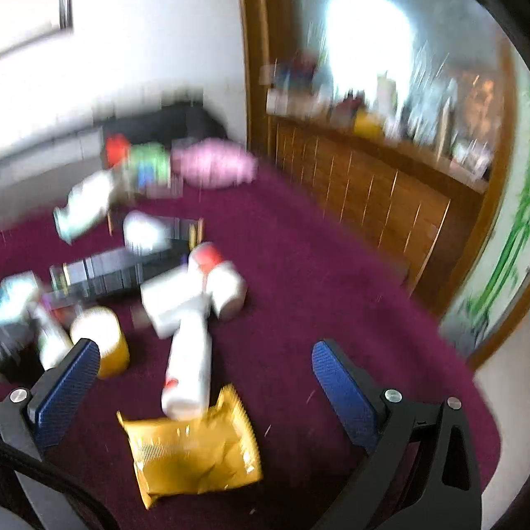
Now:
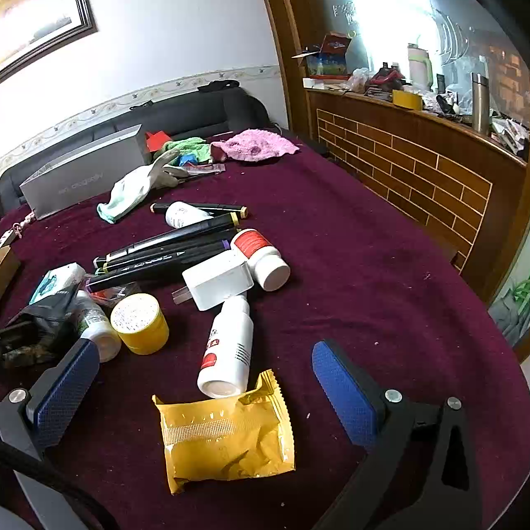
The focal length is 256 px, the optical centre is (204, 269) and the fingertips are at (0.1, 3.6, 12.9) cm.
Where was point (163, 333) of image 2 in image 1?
[123, 353]
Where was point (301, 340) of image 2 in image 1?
[258, 359]
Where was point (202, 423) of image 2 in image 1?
[170, 440]
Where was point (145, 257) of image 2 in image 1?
[103, 273]
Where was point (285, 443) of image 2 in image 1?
[248, 456]
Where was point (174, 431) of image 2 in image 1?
[144, 448]
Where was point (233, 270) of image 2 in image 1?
[191, 289]
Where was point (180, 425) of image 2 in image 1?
[149, 443]
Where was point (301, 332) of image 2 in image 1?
[259, 353]
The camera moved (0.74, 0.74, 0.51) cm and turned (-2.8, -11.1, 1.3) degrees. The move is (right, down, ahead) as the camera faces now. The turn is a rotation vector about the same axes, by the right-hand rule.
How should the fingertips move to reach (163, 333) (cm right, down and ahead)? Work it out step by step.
In image 1: (123, 353)
Lens distortion: too large to triangulate
Estimated depth: about 19.0 cm
Right of the camera: about -3.1 cm
Down from the camera: about 4.9 cm
Offset = (right, down, depth) - fingertips = (-3.1, 4.9, 19.0) - (0.1, 3.6, 12.9) = (-3.2, 1.3, 6.1) cm
Between the fingers? no
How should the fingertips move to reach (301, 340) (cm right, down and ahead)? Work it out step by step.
In image 1: (258, 359)
Lens distortion: too large to triangulate
Estimated depth: about 17.4 cm
Right of the camera: about 7.1 cm
Down from the camera: about 5.2 cm
Offset = (right, down, depth) - fingertips = (7.1, 5.2, 17.4) - (0.1, 3.6, 12.9) = (7.0, 1.6, 4.5) cm
Between the fingers? no
